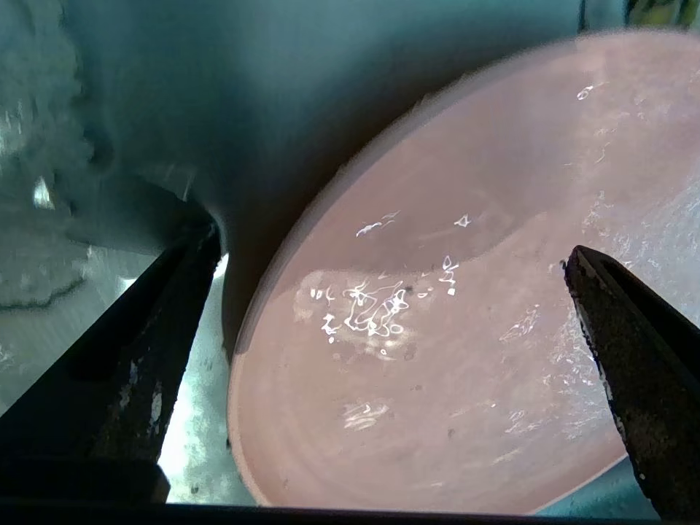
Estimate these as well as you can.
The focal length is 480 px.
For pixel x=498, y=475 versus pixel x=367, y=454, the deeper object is pixel x=498, y=475.
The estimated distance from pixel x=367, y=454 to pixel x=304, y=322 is 6.6 cm.
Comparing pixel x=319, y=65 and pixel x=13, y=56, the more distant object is pixel x=319, y=65.
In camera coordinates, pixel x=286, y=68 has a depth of 10.9 cm.
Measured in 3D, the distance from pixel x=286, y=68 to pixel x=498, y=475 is 17.9 cm.
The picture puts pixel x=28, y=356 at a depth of 12.0 cm.
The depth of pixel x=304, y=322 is 13.2 cm.
